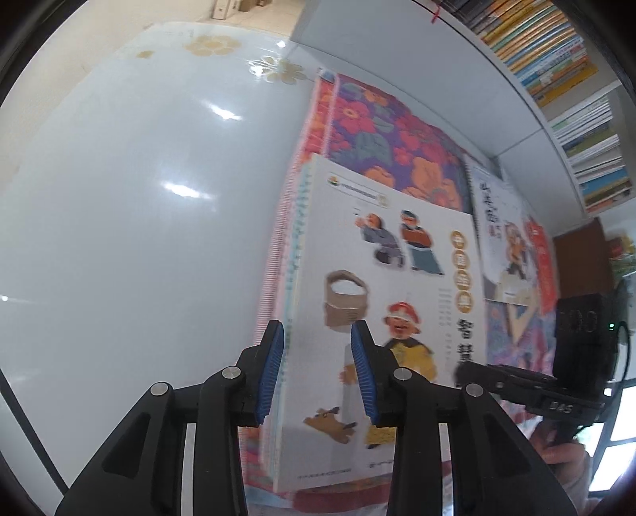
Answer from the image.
> What's nearer the camera in this picture, point 269,304 or point 378,71?
point 269,304
> What's nearer the camera in this picture, point 315,395 or point 259,393?
point 259,393
> What depth would a depth sensor at the camera report for point 359,229? No need to be exact.
16 cm
> What's the z-distance of point 237,341 from the camera? No need to be exact.
16 cm
> Could you estimate how far point 416,276 is from the camera? No need to be exact.
17 cm
> Estimate, in the real 3D scene, the distance from point 378,71 to point 259,393. No need to be exact.
47 cm
